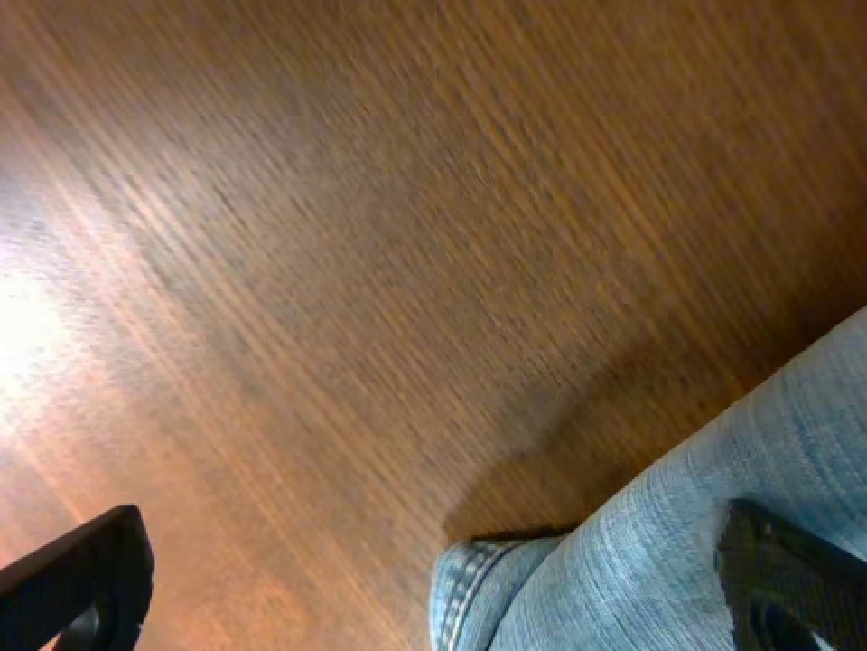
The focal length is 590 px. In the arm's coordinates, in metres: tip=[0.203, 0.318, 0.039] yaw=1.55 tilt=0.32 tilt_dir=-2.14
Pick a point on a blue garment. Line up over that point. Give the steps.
Blue garment: at (864, 443)
Going straight down, the gripper lands at: (492, 408)
Error right in the image ≈ 0.063 m
Error up in the image ≈ 0.018 m (measured in the arm's xy plane; from this camera angle, the point appears below the landing spot)
Image right, in the arm's axes = (cos(yaw), sin(yaw)) = (cos(1.55), sin(1.55)) = (0.021, 1.000)
Image up, in the arm's axes = (-sin(yaw), cos(yaw)) = (-1.000, 0.021)
Move = error right * image right + error up * image up = 0.063 * (0.021, 1.000) + 0.018 * (-1.000, 0.021) = (-0.017, 0.063) m
Goal = tip + move = (0.203, 0.318) + (-0.017, 0.063) = (0.186, 0.381) m
Length of the move = sqrt((-0.017)^2 + 0.063^2) = 0.065 m
Lined up to begin with (within 0.02 m)? 0.065 >= 0.02, so no
